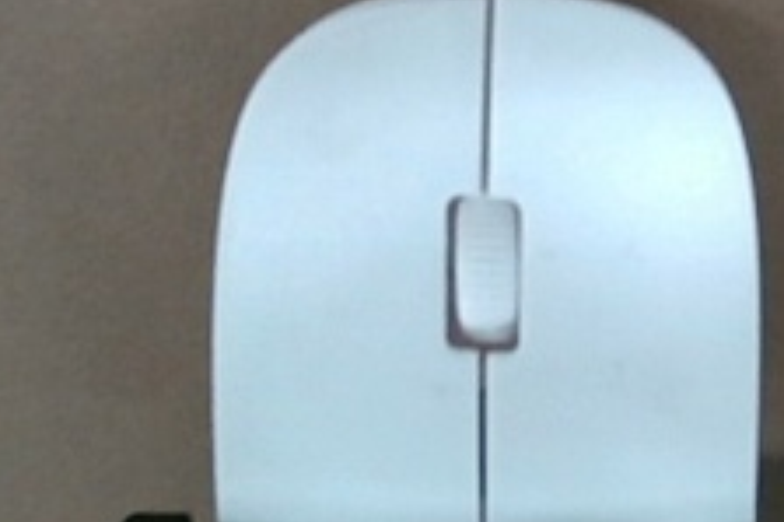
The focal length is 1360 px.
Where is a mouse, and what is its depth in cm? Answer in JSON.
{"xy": [484, 310], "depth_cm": 13.0}
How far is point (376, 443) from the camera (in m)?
0.13
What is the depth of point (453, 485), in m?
0.13
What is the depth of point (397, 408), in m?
0.13
